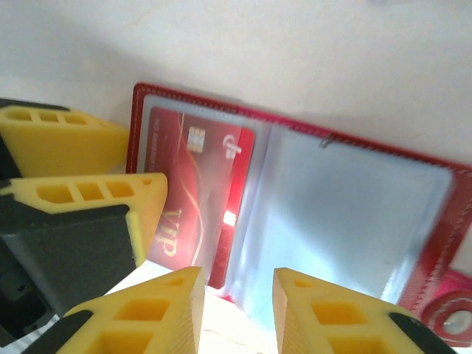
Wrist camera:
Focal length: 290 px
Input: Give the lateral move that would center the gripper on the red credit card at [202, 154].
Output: 17 millimeters to the left
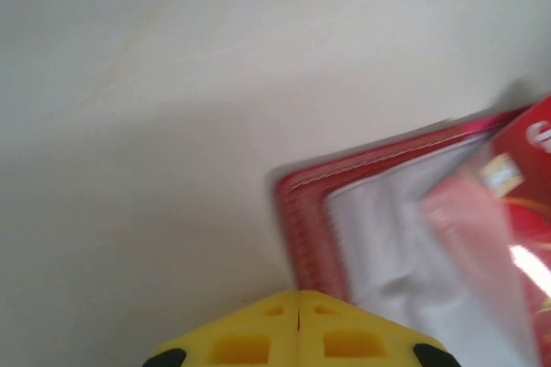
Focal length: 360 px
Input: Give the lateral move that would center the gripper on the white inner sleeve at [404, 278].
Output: 30 millimeters to the right
